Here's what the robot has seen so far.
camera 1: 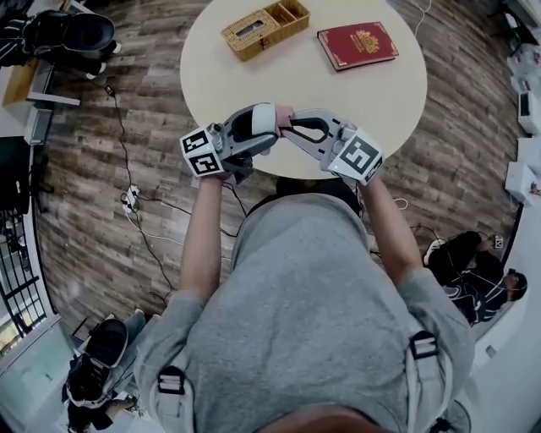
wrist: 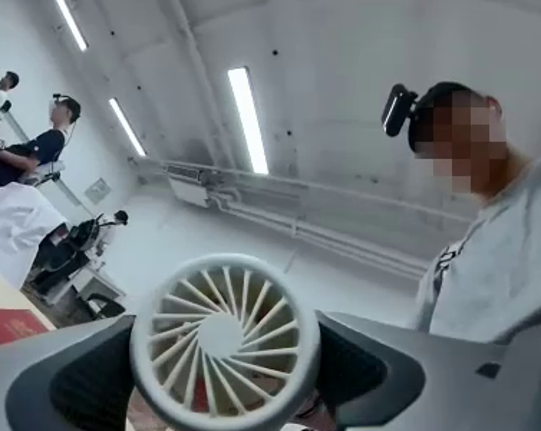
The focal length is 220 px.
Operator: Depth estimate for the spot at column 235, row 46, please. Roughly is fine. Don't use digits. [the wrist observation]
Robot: two hundred thirty-one centimetres
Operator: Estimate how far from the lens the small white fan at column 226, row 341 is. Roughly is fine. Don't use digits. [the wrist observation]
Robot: eight centimetres
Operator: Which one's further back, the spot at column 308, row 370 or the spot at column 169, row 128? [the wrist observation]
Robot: the spot at column 169, row 128
